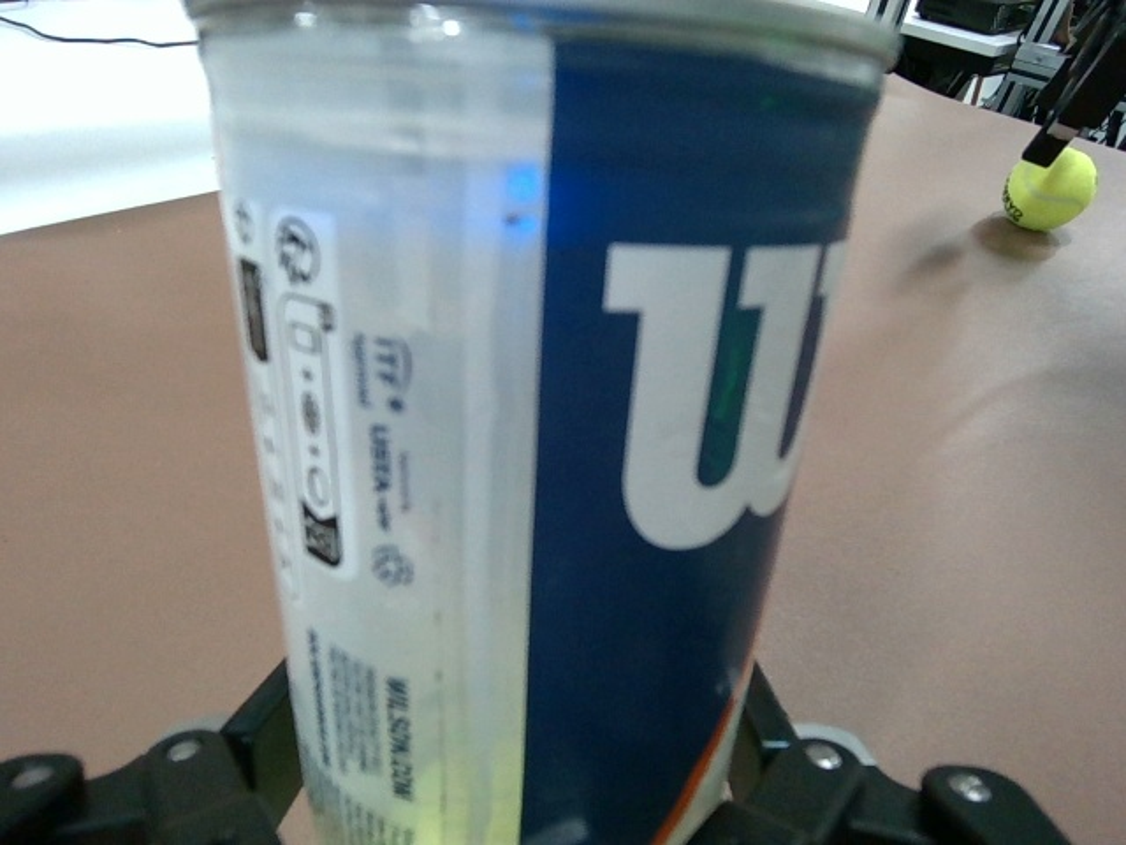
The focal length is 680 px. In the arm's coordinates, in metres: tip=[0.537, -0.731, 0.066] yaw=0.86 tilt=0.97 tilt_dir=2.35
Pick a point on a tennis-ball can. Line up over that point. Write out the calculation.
Tennis-ball can: pixel (537, 233)
Spot straight below the gripper: (511, 802)
Offset right in the picture: about -0.006 m (as if seen from straight overhead; perspective puts the point's pixel right of the landing spot)
Offset up in the picture: about -0.026 m (as if seen from straight overhead; perspective puts the point's pixel above the landing spot)
Picture right, in the arm's axes = (cos(yaw), sin(yaw)) = (cos(0.86), sin(0.86)) = (0.652, 0.758)
Picture up, in the arm's axes = (-sin(yaw), cos(yaw)) = (-0.758, 0.652)
Move = offset right * picture right + offset up * picture up = -0.006 * (0.652, 0.758) + (-0.026) * (-0.758, 0.652) = (0.016, -0.021) m
New position = tip + move = (0.537, -0.731) + (0.016, -0.021) = (0.553, -0.752) m
Length of the move = sqrt(0.016^2 + (-0.021)^2) = 0.026 m
Lined up to begin with (within 0.02 m)? 0.026 >= 0.02, so no
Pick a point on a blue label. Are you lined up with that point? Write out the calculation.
Blue label: pixel (706, 168)
Spot straight below the gripper: (511, 802)
Offset right in the picture: about 0.010 m
Offset up in the picture: about -0.023 m (as if seen from straight overhead; perspective puts the point's pixel above the landing spot)
Picture right, in the arm's axes = (cos(yaw), sin(yaw)) = (cos(0.86), sin(0.86)) = (0.652, 0.758)
Picture up, in the arm's axes = (-sin(yaw), cos(yaw)) = (-0.758, 0.652)
Move = offset right * picture right + offset up * picture up = 0.010 * (0.652, 0.758) + (-0.023) * (-0.758, 0.652) = (0.024, -0.007) m
New position = tip + move = (0.537, -0.731) + (0.024, -0.007) = (0.561, -0.738) m
Length of the move = sqrt(0.024^2 + (-0.007)^2) = 0.025 m
Lined up (within 0.02 m)? 0.025 >= 0.02, so no
